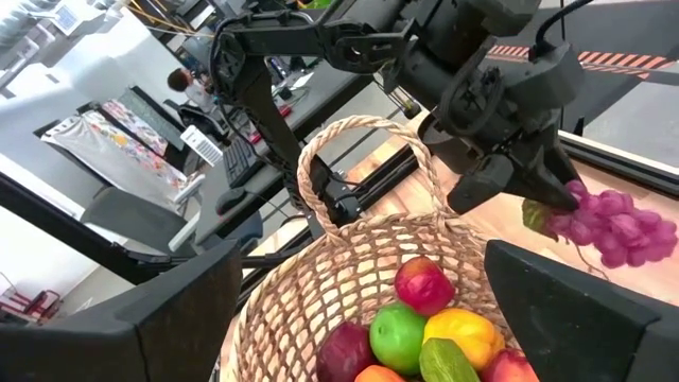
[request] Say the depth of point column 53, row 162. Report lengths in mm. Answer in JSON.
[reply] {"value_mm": 4374}
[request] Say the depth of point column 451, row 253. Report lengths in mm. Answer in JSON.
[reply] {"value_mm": 367}
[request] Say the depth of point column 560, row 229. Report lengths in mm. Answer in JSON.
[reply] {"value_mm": 321}
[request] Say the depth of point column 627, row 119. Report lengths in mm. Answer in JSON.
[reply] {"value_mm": 1506}
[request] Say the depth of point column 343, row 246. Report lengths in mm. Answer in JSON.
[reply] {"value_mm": 381}
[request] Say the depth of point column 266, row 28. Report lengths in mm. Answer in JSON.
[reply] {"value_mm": 393}
